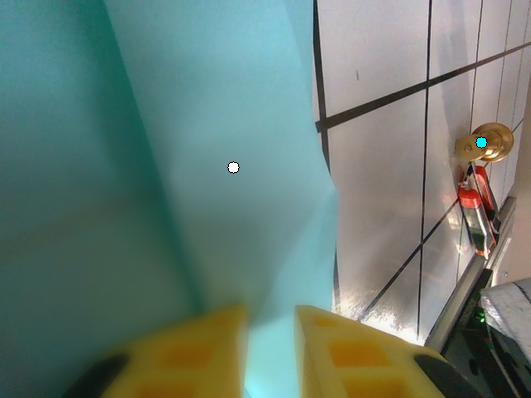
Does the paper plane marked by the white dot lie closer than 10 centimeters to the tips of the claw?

yes

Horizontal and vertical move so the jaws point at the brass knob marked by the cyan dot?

right: 14.6 centimeters, then up: 1.0 centimeters

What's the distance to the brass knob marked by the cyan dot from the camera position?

22.2 centimeters

